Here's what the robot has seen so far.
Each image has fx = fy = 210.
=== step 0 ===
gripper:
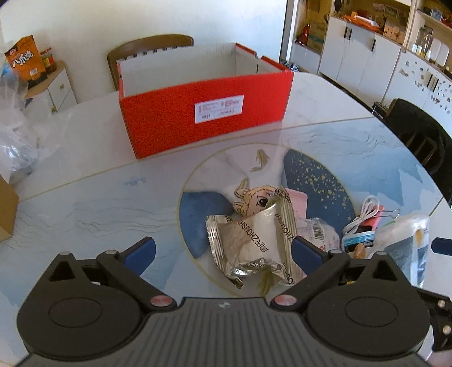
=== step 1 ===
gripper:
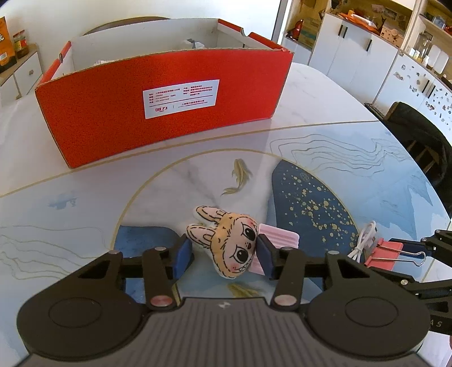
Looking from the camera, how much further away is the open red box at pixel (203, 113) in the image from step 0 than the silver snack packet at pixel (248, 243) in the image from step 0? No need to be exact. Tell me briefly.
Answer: By about 4 inches.
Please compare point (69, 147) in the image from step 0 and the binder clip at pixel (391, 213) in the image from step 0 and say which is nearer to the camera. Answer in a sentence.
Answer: The binder clip at pixel (391, 213) in the image from step 0 is closest.
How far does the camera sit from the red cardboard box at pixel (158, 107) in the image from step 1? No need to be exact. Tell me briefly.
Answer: About 8 inches.
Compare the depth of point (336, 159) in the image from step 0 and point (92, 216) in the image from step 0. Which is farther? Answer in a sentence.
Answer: Point (336, 159) in the image from step 0 is farther.
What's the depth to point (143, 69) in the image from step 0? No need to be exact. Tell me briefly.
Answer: 15 inches or so.
